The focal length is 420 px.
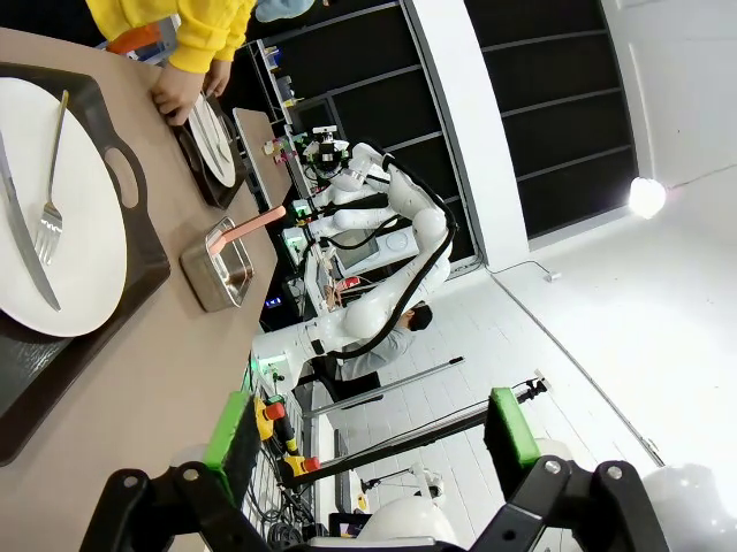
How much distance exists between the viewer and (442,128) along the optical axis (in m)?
4.954

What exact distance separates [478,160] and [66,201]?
5049mm

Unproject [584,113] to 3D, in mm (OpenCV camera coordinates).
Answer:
(2971, -2319, 4883)

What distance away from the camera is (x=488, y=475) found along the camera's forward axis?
2690mm

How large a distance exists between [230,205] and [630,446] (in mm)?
2827

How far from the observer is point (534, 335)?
385.0cm

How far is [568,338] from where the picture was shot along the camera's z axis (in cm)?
358.5

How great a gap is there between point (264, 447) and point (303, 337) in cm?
33.6

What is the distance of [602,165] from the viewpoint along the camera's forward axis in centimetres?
518.4

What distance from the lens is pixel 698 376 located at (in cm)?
247.3

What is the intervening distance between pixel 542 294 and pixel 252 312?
417.7 cm

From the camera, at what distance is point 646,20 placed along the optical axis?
3670 mm

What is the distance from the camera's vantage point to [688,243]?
13.091 ft

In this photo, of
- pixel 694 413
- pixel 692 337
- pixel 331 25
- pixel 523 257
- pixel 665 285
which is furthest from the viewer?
pixel 523 257

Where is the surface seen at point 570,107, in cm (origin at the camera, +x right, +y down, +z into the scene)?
(273.0, -235.3, 483.8)

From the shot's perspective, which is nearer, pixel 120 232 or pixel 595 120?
pixel 120 232

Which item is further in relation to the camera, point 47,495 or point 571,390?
point 571,390

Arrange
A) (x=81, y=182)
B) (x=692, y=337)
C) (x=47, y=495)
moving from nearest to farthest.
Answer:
1. (x=47, y=495)
2. (x=81, y=182)
3. (x=692, y=337)

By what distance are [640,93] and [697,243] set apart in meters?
2.198

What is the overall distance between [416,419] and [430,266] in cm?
258.7

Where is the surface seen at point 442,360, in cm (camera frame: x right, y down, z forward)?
(74.9, 77.8, 407.5)

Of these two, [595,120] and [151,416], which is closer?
[151,416]

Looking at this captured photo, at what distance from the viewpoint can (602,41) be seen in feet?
14.829
